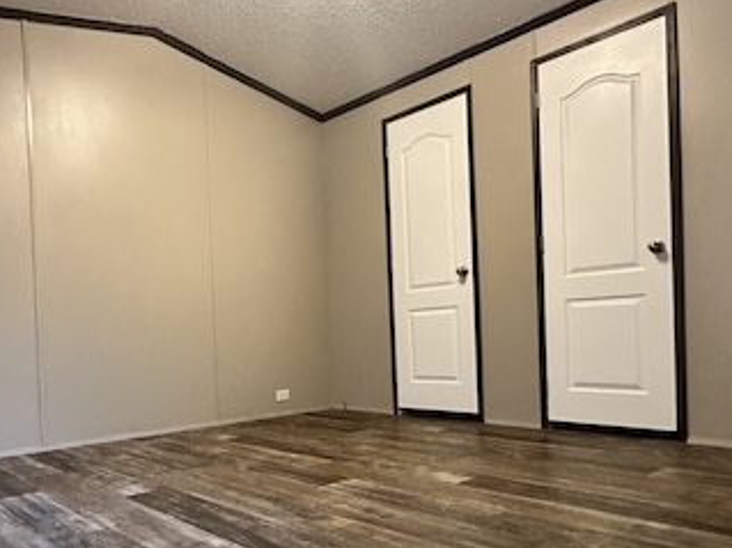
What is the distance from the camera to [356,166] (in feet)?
16.0

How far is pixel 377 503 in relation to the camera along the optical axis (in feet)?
7.25

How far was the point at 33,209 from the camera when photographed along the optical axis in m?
3.30

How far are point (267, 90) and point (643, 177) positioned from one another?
2596 millimetres

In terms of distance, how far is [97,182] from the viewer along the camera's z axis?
3.60 metres

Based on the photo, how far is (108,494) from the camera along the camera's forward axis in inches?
90.0

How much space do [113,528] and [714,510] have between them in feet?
6.40

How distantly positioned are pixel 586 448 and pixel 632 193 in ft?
4.35

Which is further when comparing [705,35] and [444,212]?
[444,212]

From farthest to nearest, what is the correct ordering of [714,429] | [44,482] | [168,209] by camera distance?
[168,209]
[714,429]
[44,482]

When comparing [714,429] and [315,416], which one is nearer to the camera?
[714,429]

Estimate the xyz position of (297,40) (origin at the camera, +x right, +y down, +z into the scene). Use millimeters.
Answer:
(-490, -1480, 4146)

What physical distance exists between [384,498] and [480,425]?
182 cm

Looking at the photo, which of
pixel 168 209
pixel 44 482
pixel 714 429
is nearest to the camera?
pixel 44 482

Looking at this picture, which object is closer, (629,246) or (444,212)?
(629,246)

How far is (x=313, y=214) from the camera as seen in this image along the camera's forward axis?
16.4 ft

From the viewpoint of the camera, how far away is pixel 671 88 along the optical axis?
3.47 metres

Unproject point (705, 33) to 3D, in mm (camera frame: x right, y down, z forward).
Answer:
(1495, -1072, 3394)

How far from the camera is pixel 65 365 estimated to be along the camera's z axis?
3328 millimetres

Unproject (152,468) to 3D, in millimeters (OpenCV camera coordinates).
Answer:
(-1040, 953, 2761)

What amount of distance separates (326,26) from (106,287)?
211 centimetres

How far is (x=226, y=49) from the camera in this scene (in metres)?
4.25

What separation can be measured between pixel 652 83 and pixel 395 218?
1680 millimetres
